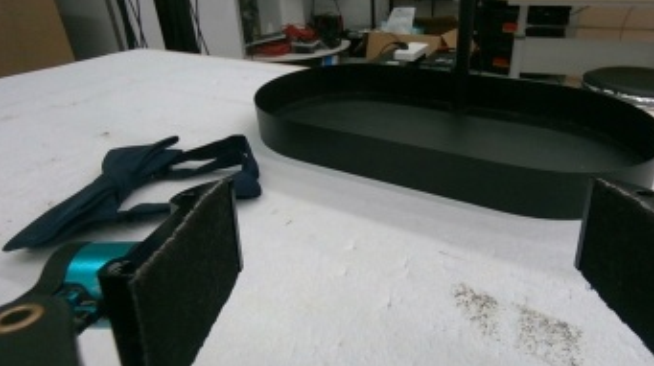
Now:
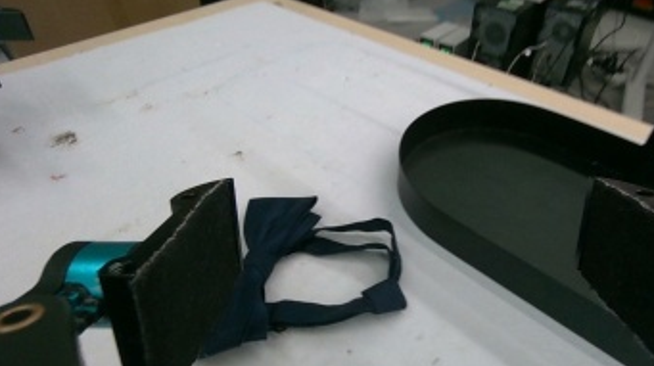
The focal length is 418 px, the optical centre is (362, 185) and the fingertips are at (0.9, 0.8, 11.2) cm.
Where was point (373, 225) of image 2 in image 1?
[230, 144]
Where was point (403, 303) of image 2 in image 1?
[259, 192]
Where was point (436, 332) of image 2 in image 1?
[289, 206]
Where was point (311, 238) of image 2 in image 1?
[172, 168]
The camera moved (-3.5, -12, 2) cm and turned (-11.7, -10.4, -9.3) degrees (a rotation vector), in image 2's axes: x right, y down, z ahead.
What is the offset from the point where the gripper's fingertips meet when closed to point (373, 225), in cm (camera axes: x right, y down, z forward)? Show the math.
Same point in image 1: (230, 144)
Lens distortion: small
Without the rotation = (230, 144) rotated by (11.7, 10.4, 9.3) degrees = (321, 43)
Parallax in y = 43 - 225 = -182 px
Pixels from centre = 43 - 185 = -142 px
Depth = (focal length * move down - pixels from centre * move ahead) / parallax = (418 * (-12) - (-142) * 2) / (-182) = (-5016 - (-284)) / (-182) = -4732 / (-182) = 26.0 cm
Right of the camera = (x - centre x) * depth / focal length = (373 - 362) * 26.0 / 418 = 0.7 cm
Down from the camera = (y - centre y) * depth / focal length = (225 - 185) * 26.0 / 418 = 2.5 cm
Offset = (right, down, depth) - fingertips = (0.7, 2.5, 26.0) - (0.9, 0.8, 11.2) = (-0.2, 1.7, 14.8) cm
Would the fingertips close on that exact spot? no
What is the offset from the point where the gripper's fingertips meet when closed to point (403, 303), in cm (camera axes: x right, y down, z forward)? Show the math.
Same point in image 1: (259, 192)
Lens distortion: small
Without the rotation = (259, 192) rotated by (11.7, 10.4, 9.3) degrees = (343, 96)
Parallax in y = 96 - 303 = -207 px
Pixels from centre = 96 - 185 = -89 px
Depth = (focal length * move down - pixels from centre * move ahead) / parallax = (418 * (-12) - (-89) * 2) / (-207) = (-5016 - (-178)) / (-207) = -4838 / (-207) = 23.4 cm
Right of the camera = (x - centre x) * depth / focal length = (403 - 362) * 23.4 / 418 = 2.3 cm
Down from the camera = (y - centre y) * depth / focal length = (303 - 185) * 23.4 / 418 = 6.6 cm
Offset = (right, down, depth) - fingertips = (2.3, 6.6, 23.4) - (0.9, 0.8, 11.2) = (1.4, 5.8, 12.2) cm
Would the fingertips close on that exact spot? no
